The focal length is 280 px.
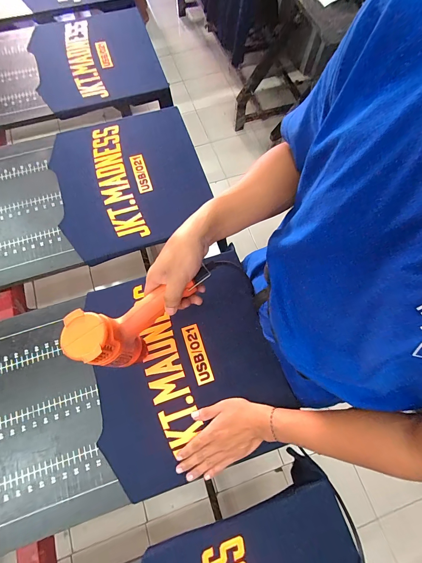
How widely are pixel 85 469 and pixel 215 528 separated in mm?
250

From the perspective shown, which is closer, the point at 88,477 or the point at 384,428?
the point at 384,428

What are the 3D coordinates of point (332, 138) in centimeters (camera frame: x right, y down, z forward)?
(12.3, -14.6, 28.8)

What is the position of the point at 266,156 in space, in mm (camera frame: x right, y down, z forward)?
(85, -191, 431)

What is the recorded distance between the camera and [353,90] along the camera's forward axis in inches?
10.08

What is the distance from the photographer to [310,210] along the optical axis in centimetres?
33.2

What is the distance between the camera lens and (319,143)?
0.313 m

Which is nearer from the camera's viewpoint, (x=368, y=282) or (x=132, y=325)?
(x=368, y=282)

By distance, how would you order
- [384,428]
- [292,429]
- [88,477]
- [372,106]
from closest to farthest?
[372,106], [384,428], [292,429], [88,477]

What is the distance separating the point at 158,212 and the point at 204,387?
16.78 inches

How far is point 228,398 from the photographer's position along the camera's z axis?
539 millimetres

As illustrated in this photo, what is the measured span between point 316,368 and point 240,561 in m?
0.362

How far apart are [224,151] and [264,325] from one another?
175.6 cm

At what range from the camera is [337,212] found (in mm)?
283

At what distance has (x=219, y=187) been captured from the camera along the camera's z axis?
5.976 feet

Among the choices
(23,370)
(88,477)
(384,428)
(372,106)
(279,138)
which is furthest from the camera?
(279,138)

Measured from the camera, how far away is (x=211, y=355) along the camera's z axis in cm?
58.0

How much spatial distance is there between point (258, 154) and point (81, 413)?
202.2 centimetres

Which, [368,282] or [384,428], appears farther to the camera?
[384,428]

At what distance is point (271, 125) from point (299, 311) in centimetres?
208.0

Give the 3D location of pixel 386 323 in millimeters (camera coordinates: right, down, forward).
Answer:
(161, 38, 259)

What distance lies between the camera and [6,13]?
3.398 ft

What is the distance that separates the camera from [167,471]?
19.98 inches
